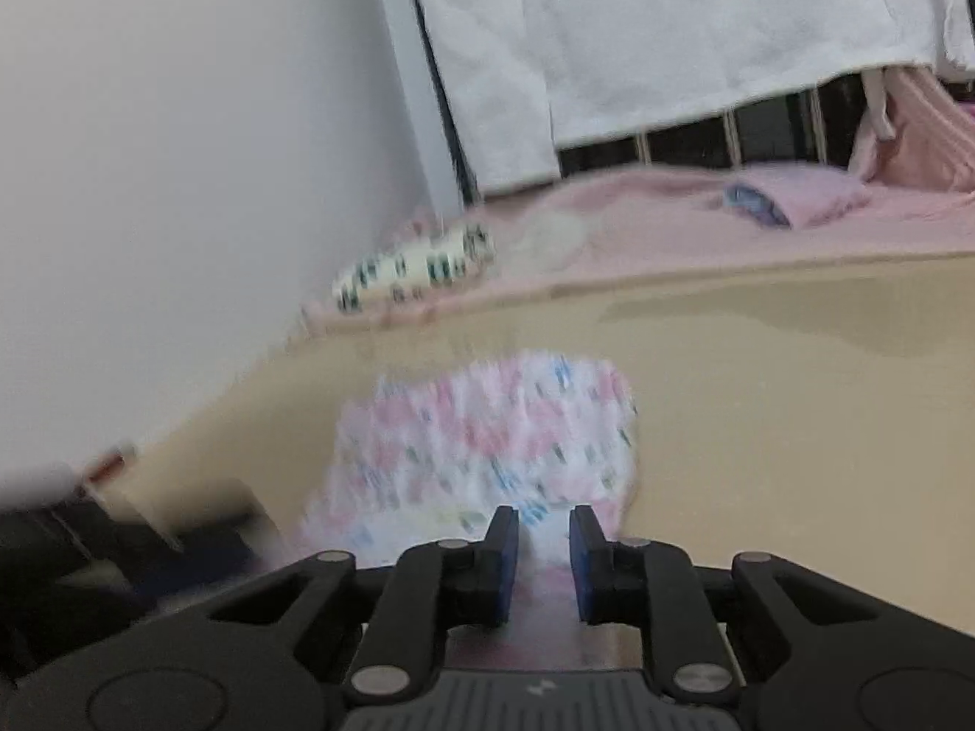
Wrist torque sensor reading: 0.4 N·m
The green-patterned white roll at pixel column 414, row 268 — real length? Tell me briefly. around 18.3 centimeters
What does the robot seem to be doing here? It seems to be handling or folding a cloth on a flat surface.
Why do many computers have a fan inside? The fan moves air through the computer to keep its parts from overheating.
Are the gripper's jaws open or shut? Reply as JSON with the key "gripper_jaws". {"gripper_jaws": "open"}
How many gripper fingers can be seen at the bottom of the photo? Two fingers
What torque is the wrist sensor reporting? The wrist sensor is reporting a torque of 0.4 N·m.
